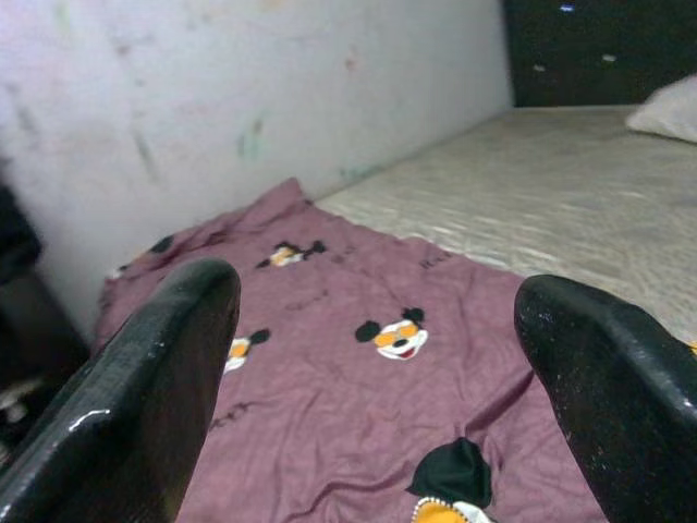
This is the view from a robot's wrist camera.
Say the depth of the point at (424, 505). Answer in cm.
Around 43.8 cm

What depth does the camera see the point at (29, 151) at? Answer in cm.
Around 109.0 cm

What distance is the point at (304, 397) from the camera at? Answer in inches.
Around 25.5 in

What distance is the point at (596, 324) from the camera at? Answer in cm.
Around 7.3 cm

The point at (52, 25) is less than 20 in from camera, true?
No

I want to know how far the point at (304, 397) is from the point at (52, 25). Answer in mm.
Around 1076 mm

